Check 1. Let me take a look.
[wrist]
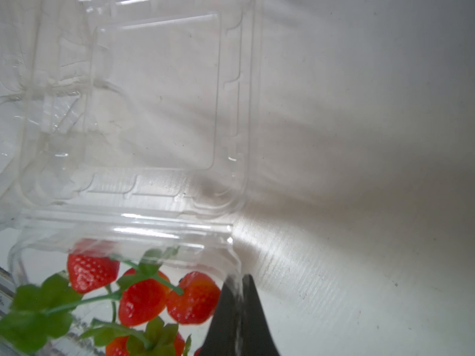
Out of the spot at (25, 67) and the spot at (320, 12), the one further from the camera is the spot at (25, 67).
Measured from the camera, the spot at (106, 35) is 154 millimeters away.
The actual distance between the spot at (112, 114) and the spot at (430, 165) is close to 235 millimeters.
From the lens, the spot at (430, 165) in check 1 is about 134 millimeters away.
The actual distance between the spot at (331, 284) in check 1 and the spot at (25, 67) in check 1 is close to 306 millimeters.
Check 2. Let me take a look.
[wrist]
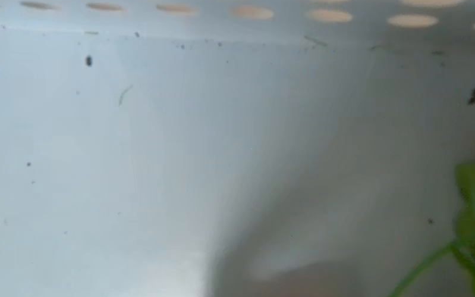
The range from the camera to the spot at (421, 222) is 94 millimeters.
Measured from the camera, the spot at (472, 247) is 86 millimeters away.
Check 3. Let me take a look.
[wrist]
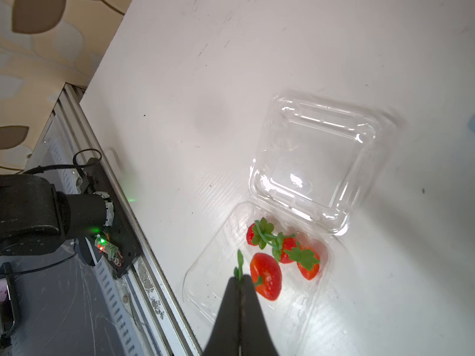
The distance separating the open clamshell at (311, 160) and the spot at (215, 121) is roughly 128 millimeters.
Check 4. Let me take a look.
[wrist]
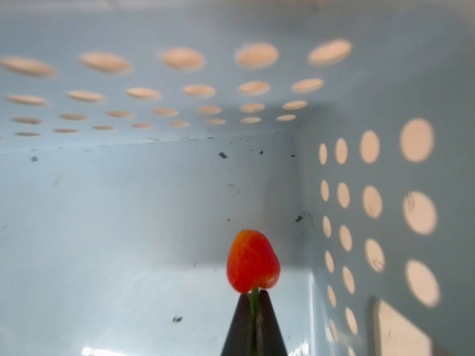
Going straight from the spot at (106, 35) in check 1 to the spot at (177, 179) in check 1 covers 120 millimeters.
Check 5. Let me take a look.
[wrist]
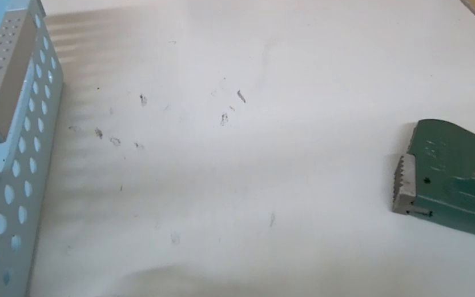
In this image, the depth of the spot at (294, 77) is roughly 298 millimeters.
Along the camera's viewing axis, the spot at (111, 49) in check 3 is 371 millimeters out.
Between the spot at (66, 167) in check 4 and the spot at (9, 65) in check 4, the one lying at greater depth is the spot at (66, 167) in check 4.
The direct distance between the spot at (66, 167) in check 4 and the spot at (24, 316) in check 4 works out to 76 millimeters.
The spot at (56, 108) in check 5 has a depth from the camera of 269 millimeters.
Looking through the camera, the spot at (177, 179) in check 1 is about 159 millimeters away.
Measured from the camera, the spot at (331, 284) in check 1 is 153 millimeters away.
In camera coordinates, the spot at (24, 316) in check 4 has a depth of 117 millimeters.
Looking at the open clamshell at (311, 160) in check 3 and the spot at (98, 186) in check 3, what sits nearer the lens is the open clamshell at (311, 160) in check 3.
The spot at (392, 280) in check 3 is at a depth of 172 millimeters.
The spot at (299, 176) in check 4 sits 116 millimeters from the camera.
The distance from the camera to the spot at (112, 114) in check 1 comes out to 161 millimeters.
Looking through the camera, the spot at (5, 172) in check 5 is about 181 millimeters away.
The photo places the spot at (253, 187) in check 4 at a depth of 116 millimeters.
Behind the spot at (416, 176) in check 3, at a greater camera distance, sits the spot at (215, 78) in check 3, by 93 millimeters.
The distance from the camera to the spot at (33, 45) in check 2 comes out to 113 millimeters.
